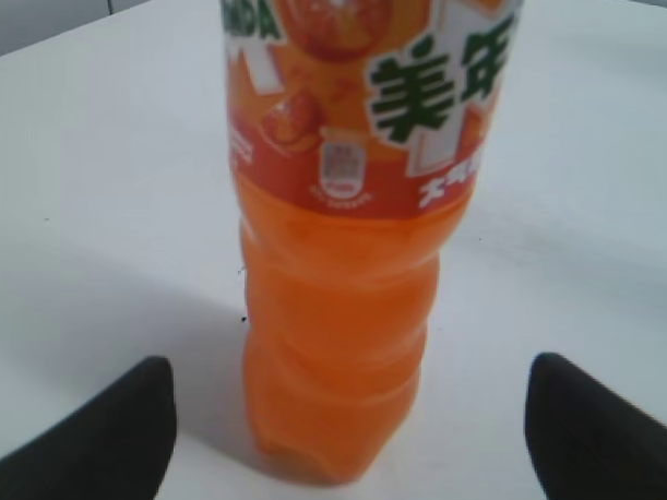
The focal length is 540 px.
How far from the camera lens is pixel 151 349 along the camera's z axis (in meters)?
0.228

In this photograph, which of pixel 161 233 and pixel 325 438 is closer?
pixel 325 438

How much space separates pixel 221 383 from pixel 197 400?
11 mm

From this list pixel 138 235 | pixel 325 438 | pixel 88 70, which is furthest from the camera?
pixel 88 70

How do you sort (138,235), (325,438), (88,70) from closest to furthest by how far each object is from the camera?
(325,438) < (138,235) < (88,70)

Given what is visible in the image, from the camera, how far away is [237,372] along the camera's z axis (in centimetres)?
22.5

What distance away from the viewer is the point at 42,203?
0.283 m

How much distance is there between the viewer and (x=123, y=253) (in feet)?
0.875

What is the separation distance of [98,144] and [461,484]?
27.5 centimetres

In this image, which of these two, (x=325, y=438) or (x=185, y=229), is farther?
(x=185, y=229)

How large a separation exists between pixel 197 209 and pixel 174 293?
0.200ft

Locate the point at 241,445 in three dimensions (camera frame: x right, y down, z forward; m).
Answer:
(-0.034, 0.073, 0.204)

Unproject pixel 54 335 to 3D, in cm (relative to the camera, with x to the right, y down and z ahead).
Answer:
(-11.6, 3.5, 22.7)

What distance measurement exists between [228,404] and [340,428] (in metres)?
0.054

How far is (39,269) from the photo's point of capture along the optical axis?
250 mm

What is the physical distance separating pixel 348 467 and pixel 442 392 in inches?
2.17

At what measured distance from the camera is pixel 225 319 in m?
0.244

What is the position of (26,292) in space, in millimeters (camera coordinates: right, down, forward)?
(-134, 18, 240)

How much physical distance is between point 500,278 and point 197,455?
0.543 ft

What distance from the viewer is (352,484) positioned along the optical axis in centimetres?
19.7

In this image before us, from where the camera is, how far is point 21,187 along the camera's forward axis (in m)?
0.290

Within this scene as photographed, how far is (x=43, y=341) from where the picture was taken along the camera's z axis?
224mm

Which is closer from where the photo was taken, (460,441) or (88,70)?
(460,441)
